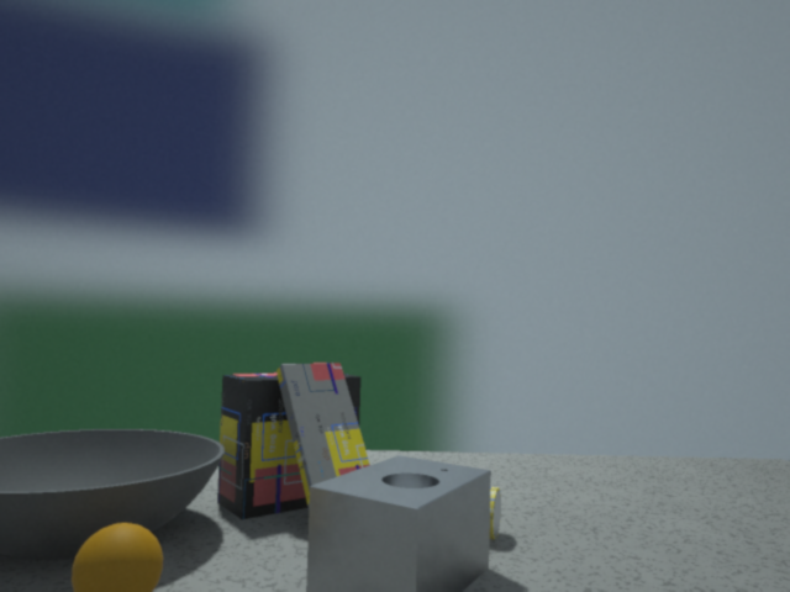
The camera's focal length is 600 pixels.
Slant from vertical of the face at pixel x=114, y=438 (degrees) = 22 degrees
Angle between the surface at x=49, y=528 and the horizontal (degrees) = 54 degrees
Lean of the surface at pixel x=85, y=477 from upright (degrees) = 46 degrees
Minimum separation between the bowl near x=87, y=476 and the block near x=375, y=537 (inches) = 3 inches
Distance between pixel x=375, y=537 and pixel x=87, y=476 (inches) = 11 inches
